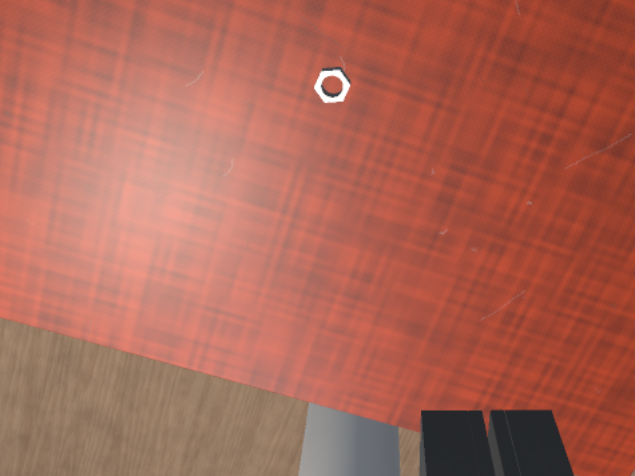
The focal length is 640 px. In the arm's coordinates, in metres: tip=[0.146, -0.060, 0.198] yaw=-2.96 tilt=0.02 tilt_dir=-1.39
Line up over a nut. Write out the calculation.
Nut: at (328, 95)
Where the gripper would land: (414, 108)
Offset right in the picture ~ -0.035 m
Offset up in the picture ~ 0.007 m
Picture right, in the arm's axes = (cos(yaw), sin(yaw)) = (cos(-2.96), sin(-2.96)) = (-0.984, -0.181)
Picture up, in the arm's axes = (-sin(yaw), cos(yaw)) = (0.181, -0.984)
Move = offset right * picture right + offset up * picture up = -0.035 * (-0.984, -0.181) + 0.007 * (0.181, -0.984) = (0.036, -0.001) m
New position = tip + move = (0.146, -0.060) + (0.036, -0.001) = (0.182, -0.061) m
Distance to move = sqrt(0.036**2 + (-0.001)**2) = 0.036 m
Lined up before the move (within 0.02 m)? 0.036 >= 0.02, so no
